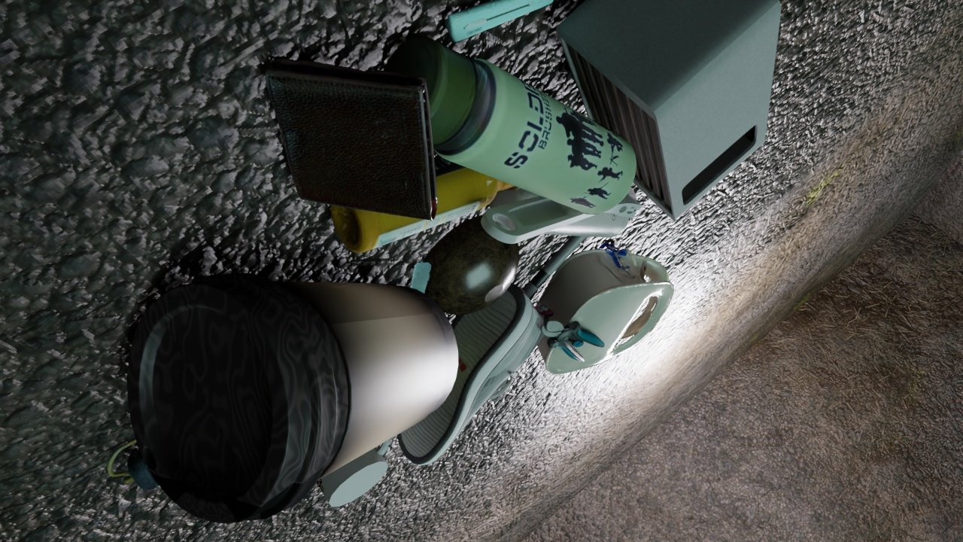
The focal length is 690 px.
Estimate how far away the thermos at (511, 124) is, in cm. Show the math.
Edges: (385, 67), (630, 189)
Real size parallel to the image plane ≈ 21.2 cm
Size in pixels = sqrt((630 - 385)^2 + (189 - 67)^2) = 274 px
Depth = focal length * real size / size in pixels = 690 * 21.2 / 274 = 53.4 cm
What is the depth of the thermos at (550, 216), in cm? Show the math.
Edges: (482, 216), (634, 216)
Real size parallel to the image plane ≈ 16.4 cm
Size in pixels = 634 - 482 = 152 px
Depth = focal length * real size / size in pixels = 690 * 16.4 / 152 = 74.4 cm
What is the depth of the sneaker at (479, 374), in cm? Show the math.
Edges: (525, 294), (405, 457)
Real size parallel to the image plane ≈ 25.4 cm
Size in pixels = sqrt((525 - 405)^2 + (457 - 294)^2) = 202 px
Depth = focal length * real size / size in pixels = 690 * 25.4 / 202 = 86.8 cm
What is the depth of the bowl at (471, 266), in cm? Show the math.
Edges: (514, 243), (447, 313)
Real size parallel to the image plane ≈ 10.1 cm
Size in pixels = sqrt((514 - 447)^2 + (313 - 243)^2) = 97 px
Depth = focal length * real size / size in pixels = 690 * 10.1 / 97 = 71.8 cm
